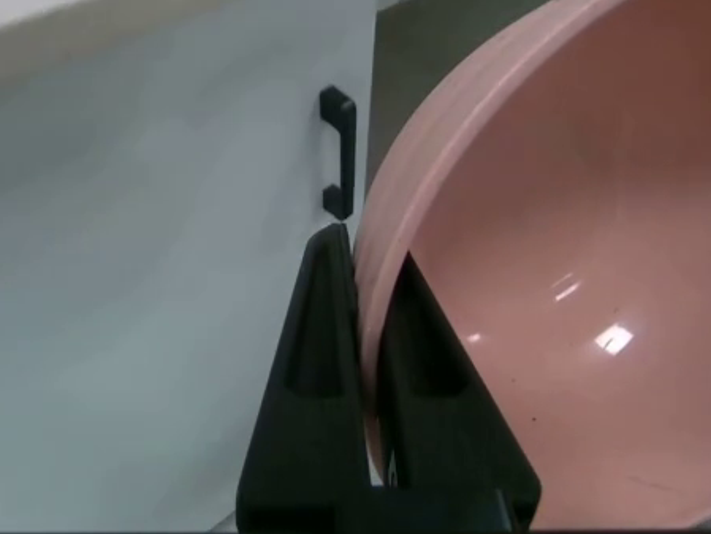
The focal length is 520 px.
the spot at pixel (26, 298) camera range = 247 mm.
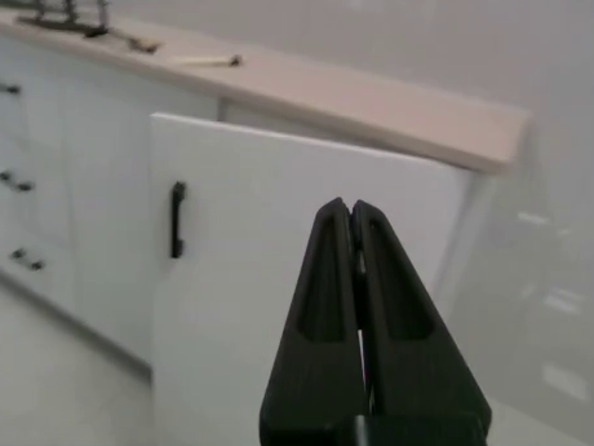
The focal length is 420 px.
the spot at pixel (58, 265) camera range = 1118 mm.
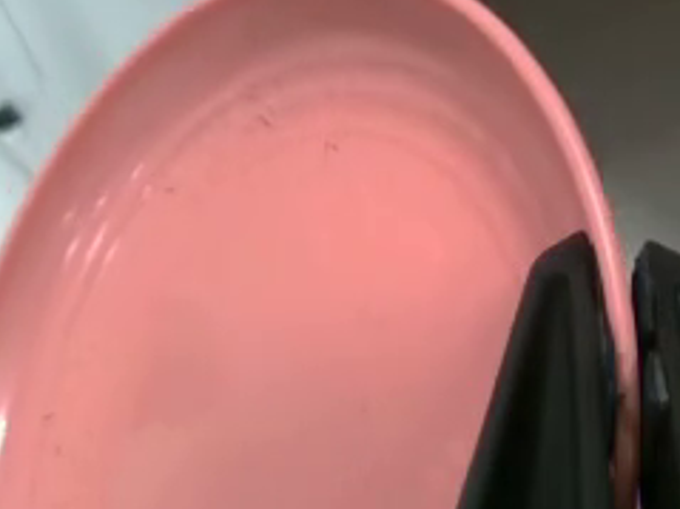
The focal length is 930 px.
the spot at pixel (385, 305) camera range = 156 mm.
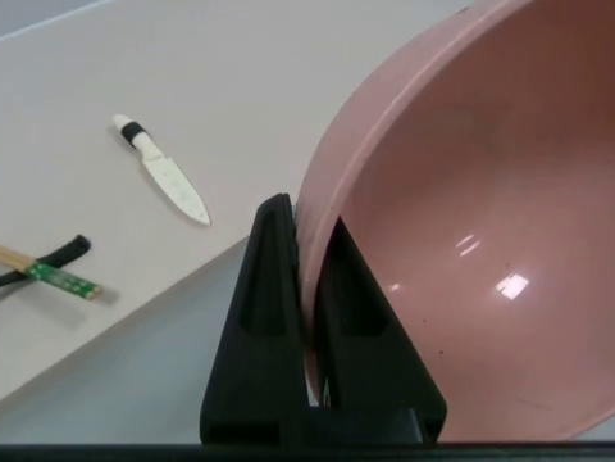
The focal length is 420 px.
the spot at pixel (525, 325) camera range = 181 mm.
